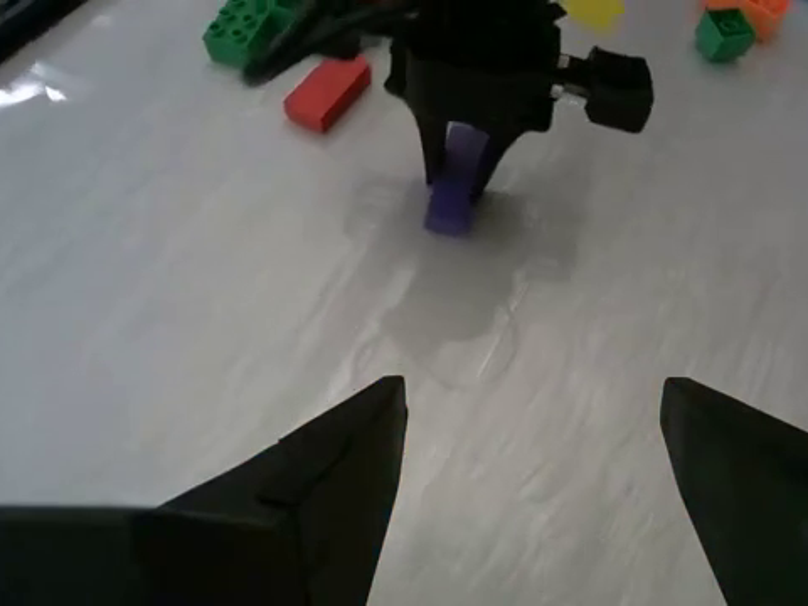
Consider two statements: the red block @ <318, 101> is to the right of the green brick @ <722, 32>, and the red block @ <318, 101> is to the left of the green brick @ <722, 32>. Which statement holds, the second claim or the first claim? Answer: The second claim
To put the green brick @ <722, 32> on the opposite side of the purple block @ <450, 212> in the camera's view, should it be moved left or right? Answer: Left
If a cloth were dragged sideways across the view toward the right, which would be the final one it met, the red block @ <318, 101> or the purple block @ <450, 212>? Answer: The purple block
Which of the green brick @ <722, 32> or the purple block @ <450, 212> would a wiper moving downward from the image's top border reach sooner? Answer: The green brick
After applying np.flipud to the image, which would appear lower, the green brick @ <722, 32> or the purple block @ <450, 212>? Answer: The green brick
